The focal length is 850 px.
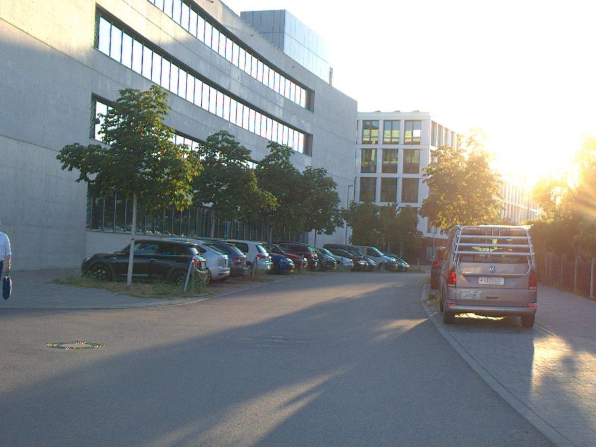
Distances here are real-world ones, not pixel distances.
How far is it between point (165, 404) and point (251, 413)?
3.10 ft

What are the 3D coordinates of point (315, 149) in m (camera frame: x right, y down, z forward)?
(1.44, -5.94, 71.73)

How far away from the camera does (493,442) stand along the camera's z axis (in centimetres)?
688

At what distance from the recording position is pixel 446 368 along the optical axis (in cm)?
1103

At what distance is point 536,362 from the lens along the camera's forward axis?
11.7m

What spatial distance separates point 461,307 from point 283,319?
365 centimetres

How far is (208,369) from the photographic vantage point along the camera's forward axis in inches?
417

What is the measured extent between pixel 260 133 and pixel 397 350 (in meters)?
48.4

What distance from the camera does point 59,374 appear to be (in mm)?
10088

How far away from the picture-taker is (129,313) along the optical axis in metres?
18.5

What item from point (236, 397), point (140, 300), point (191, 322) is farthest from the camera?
point (140, 300)

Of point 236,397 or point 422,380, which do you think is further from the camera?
point 422,380

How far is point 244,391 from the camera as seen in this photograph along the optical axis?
9091 millimetres

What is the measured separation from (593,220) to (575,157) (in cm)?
647

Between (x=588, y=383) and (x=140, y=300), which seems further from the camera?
(x=140, y=300)

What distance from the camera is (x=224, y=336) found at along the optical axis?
1427 centimetres

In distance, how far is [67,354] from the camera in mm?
11750

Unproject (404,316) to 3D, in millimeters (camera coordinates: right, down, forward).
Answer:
(2426, 2006, 19286)

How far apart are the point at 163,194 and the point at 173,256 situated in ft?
7.93

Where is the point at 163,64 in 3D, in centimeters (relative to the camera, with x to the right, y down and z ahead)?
(-679, -766, 4351)

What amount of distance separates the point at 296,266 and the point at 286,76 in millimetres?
26572

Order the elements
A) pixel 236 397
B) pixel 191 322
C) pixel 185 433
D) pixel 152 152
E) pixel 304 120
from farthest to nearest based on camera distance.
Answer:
pixel 304 120
pixel 152 152
pixel 191 322
pixel 236 397
pixel 185 433
